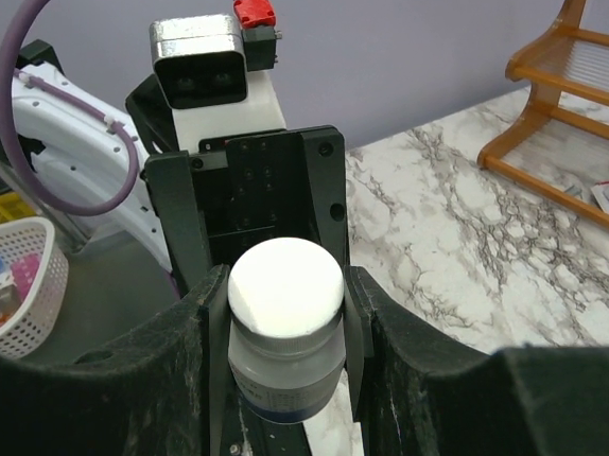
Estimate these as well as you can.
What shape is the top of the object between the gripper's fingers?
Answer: Round and smooth
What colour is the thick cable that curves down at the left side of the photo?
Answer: The cable is purple.
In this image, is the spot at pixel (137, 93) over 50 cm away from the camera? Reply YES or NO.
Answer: NO.
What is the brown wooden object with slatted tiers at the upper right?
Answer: It is a wooden rack with shelves.
